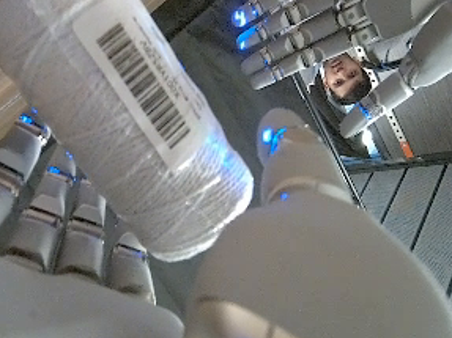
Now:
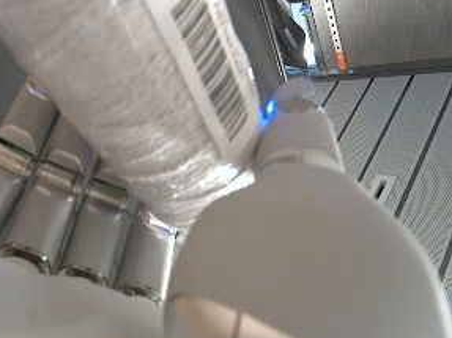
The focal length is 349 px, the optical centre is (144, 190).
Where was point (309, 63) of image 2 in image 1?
[371, 153]
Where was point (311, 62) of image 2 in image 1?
[372, 152]
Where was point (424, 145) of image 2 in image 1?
out of view
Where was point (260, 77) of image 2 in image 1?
hidden
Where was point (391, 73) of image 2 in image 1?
out of view
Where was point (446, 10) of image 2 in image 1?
out of view
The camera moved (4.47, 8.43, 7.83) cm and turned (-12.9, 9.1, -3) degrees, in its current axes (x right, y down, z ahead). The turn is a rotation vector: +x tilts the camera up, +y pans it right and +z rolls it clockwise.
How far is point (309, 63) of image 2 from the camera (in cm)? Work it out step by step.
Match in image 1: (371, 153)
Lens distortion: small, but non-square pixels can throw off triangulation
Depth by eye: about 220.9 cm
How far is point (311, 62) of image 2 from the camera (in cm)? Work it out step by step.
Match in image 1: (372, 152)
Lens distortion: small, but non-square pixels can throw off triangulation
Depth by eye: about 219.4 cm
